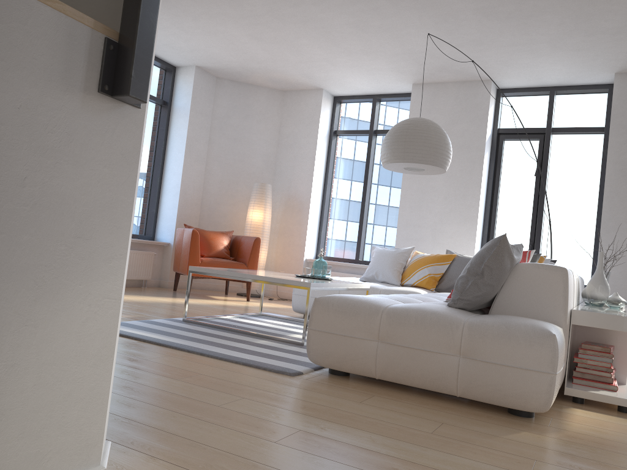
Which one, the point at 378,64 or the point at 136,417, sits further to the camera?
the point at 378,64

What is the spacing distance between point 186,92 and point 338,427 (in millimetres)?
6173

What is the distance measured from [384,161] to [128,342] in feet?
8.17

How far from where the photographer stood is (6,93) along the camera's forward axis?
3.18 feet

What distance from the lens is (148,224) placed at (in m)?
7.34

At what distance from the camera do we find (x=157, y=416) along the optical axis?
1.91 m

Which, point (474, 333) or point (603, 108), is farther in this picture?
point (603, 108)

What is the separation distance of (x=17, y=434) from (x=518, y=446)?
1725 mm

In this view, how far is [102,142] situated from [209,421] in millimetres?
1155

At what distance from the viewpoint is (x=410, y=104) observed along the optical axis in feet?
23.0

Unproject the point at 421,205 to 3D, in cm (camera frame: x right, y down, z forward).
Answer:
(136, -37, 683)

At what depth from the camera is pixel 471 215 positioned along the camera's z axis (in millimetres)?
6535

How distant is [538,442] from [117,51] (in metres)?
2.02

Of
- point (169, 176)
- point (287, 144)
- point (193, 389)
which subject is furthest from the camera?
point (287, 144)

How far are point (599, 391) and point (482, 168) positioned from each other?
3.99 m

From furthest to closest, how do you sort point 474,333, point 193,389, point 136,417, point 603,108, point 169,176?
point 169,176
point 603,108
point 474,333
point 193,389
point 136,417

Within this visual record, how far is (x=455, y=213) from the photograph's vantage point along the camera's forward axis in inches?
261

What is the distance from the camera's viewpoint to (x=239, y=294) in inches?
288

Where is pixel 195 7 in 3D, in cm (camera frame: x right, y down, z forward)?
(-120, -230, 548)

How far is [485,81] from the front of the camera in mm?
6595

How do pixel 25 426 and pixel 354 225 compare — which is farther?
pixel 354 225

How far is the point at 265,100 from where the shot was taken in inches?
310

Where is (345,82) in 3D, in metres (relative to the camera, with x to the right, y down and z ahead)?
(0.43, -2.04, 7.29)
